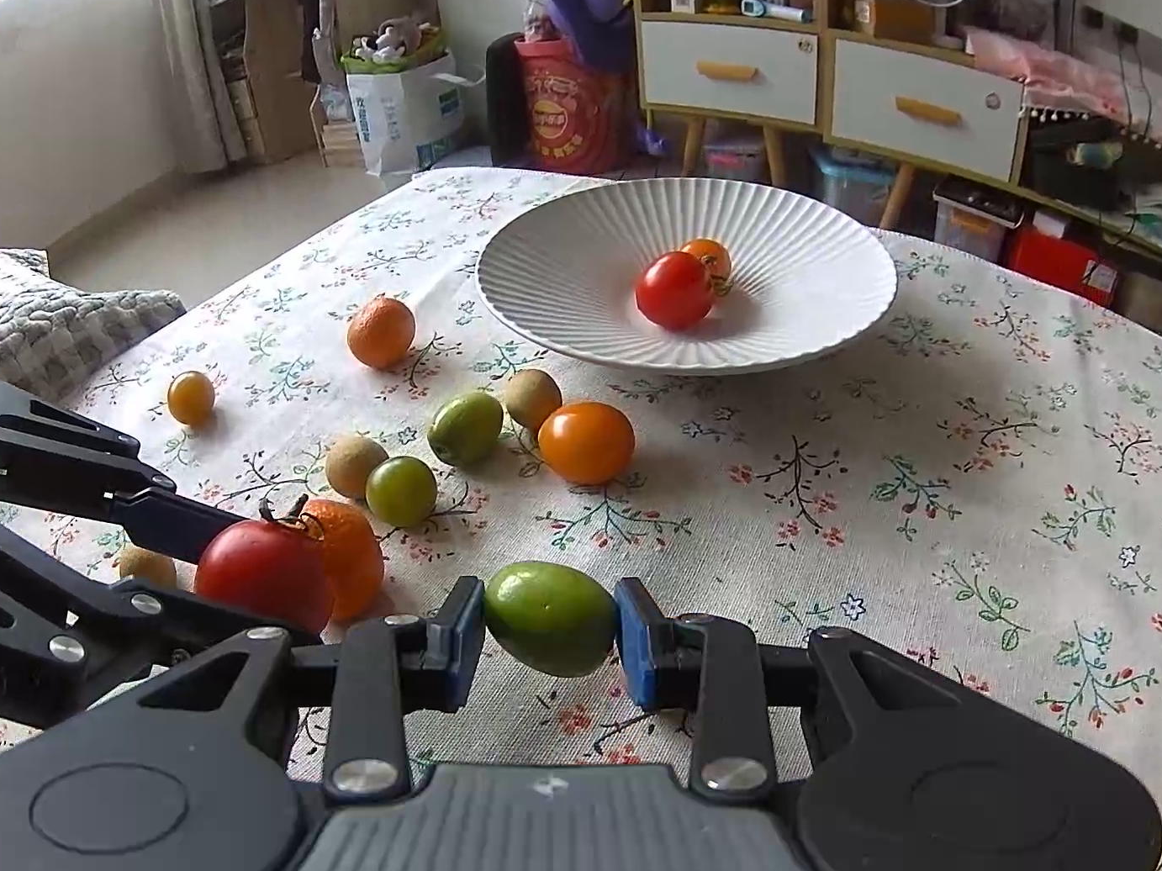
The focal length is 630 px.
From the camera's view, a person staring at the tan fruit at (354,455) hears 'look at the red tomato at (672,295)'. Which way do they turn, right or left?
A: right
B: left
A
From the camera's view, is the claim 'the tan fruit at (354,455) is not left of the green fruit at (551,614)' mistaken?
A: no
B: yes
B
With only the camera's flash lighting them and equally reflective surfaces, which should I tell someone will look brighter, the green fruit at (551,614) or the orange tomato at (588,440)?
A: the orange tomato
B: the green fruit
B
